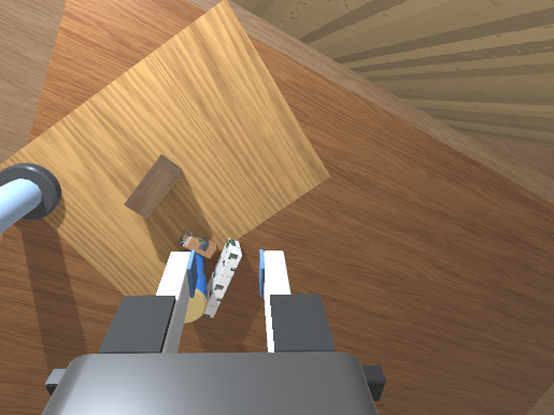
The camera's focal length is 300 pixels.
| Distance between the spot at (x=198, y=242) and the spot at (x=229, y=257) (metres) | 0.063 |
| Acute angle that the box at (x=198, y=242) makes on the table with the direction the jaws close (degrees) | 32 |
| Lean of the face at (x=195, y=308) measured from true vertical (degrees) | 90 |
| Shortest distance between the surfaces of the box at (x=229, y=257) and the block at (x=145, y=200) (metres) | 0.144 |
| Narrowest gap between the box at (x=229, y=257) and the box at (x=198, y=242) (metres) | 0.017 |
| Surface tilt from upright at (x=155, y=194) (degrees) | 90 |
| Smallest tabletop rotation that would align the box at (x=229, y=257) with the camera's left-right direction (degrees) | 65 |
